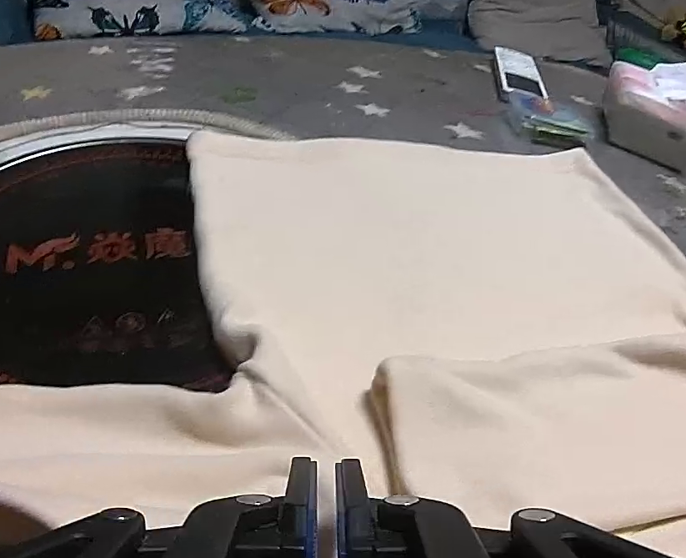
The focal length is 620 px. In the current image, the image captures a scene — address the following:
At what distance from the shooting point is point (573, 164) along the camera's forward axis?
0.416 meters

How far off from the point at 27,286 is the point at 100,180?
0.313 ft

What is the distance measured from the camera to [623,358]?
0.826 ft

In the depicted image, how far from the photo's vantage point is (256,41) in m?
0.558

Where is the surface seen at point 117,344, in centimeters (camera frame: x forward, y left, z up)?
(23.1, 8.8, -2.5)

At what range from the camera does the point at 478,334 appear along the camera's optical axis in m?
0.260

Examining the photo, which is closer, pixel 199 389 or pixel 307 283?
pixel 199 389

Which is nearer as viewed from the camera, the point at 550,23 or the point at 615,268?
the point at 615,268

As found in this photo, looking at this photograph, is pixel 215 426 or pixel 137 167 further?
pixel 137 167

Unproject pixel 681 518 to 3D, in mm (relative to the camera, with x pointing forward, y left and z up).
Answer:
(191, -125, -85)

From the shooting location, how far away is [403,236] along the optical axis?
311 mm

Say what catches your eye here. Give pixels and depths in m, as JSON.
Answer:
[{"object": "cream shirt", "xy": [405, 270], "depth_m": 0.289}]

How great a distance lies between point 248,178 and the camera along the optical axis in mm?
330

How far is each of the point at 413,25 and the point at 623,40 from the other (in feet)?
3.155

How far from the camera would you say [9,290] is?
244mm

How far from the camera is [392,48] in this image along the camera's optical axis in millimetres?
612

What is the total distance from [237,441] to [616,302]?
0.208 meters

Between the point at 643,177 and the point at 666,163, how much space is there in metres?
0.058
